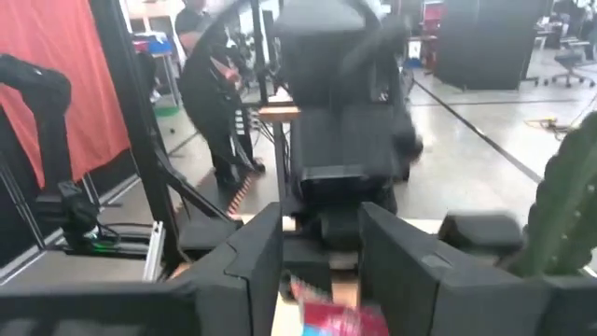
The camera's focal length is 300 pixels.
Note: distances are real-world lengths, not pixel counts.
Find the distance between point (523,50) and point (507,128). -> Around 1.63 m.
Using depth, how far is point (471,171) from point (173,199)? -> Around 2.81 m.
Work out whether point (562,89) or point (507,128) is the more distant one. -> Point (562,89).
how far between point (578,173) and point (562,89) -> Around 5.91 m.
